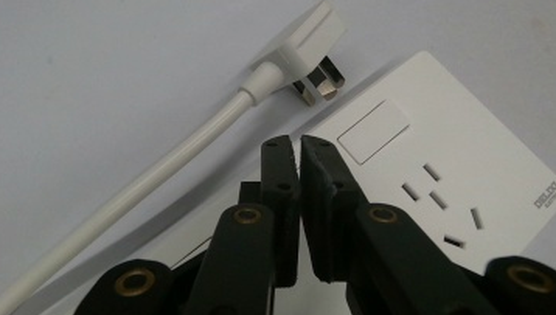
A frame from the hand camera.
Which one's further back, pixel x=326, y=112 or pixel x=340, y=176? -> pixel x=326, y=112
what is distance of pixel x=73, y=218 to the camera
Measure in cm. Digits only. -> 13.6
Determine whether pixel x=224, y=253 is located at a distance greater than 8 centimetres from the camera. (yes/no) -> no
Which has the larger distance to the camera, pixel x=432, y=255 or pixel x=62, y=42? -> pixel x=62, y=42
Say whether pixel x=180, y=252 is located less than 5 centimetres from the camera that shot this. (yes/no) -> no
